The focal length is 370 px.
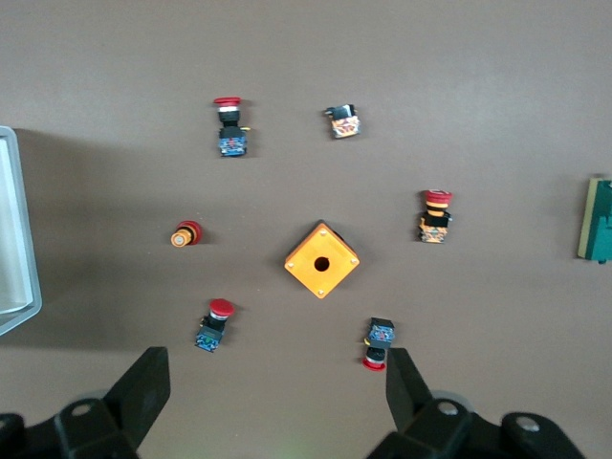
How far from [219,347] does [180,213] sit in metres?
0.228

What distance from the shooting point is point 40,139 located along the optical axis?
532 mm

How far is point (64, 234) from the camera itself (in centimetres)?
56.5

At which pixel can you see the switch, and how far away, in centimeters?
(598,220), 53.6 centimeters

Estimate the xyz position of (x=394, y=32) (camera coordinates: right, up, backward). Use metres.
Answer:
(0.116, 0.273, -0.499)

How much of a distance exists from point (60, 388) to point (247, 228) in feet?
1.424

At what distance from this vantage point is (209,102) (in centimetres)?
52.0

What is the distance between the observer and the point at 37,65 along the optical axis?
509 millimetres

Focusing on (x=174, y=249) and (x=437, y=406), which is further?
(x=174, y=249)

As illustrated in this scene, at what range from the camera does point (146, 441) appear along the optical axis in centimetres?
65.3

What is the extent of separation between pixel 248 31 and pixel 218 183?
0.694ft

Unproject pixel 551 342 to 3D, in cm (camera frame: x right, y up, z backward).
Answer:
(40.0, -18.0, -60.6)

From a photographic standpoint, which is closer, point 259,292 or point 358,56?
point 358,56

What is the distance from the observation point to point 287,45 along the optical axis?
502mm

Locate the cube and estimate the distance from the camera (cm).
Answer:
(321,260), 51.9 cm

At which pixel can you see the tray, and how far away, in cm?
(14,239), 54.3 cm

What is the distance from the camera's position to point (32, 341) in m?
0.607

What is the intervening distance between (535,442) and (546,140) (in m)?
0.558

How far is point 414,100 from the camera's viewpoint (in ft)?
1.703

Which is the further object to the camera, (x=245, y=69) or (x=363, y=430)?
(x=363, y=430)
